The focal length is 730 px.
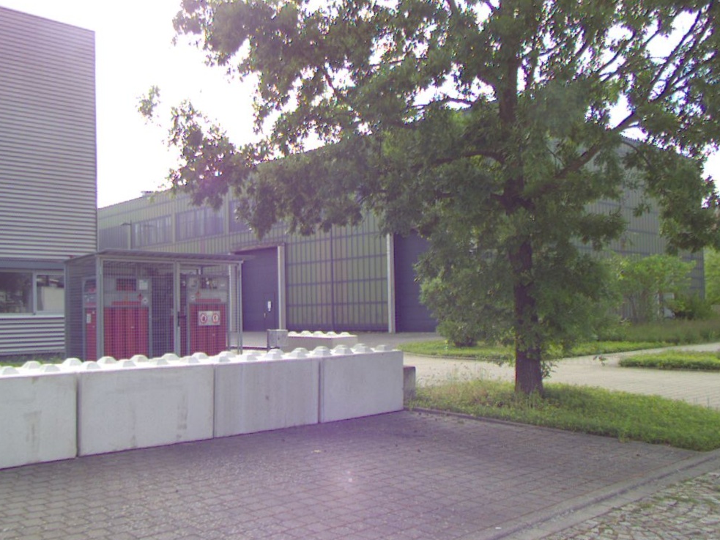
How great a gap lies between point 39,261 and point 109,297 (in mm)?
6624

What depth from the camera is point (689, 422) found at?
874 cm

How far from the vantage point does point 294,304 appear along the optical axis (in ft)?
139

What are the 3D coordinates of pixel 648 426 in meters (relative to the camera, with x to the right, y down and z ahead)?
(3.06, 1.64, 8.43)

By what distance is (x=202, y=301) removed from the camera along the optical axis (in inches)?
515

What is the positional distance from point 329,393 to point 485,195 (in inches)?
143

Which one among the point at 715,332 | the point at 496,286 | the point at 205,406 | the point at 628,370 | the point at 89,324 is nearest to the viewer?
the point at 205,406

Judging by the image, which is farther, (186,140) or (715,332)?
(715,332)

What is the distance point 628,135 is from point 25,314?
14.1 meters

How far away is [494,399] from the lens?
34.3ft

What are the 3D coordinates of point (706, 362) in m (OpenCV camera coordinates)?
(7.38, 1.95, 17.19)

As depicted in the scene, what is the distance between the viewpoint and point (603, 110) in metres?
12.1

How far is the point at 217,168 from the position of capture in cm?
1016

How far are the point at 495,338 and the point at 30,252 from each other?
39.5 ft

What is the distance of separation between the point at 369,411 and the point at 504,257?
298 centimetres

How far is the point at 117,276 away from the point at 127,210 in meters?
46.1

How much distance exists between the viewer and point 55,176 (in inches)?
694

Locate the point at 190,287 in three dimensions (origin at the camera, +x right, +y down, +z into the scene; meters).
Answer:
(-3.08, 0.30, 12.89)

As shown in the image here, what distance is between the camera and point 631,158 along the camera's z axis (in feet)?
33.9

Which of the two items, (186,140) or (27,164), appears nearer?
(186,140)

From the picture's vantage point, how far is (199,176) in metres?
10.3

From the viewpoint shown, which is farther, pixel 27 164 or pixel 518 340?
pixel 27 164

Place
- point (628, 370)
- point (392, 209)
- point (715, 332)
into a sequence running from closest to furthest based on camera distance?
point (392, 209)
point (628, 370)
point (715, 332)
